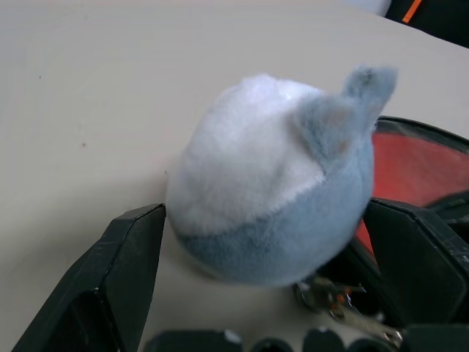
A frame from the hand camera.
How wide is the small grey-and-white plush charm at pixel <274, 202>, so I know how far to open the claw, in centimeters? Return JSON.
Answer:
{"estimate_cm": 6.1}
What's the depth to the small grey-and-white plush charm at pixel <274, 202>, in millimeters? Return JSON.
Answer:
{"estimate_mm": 70}
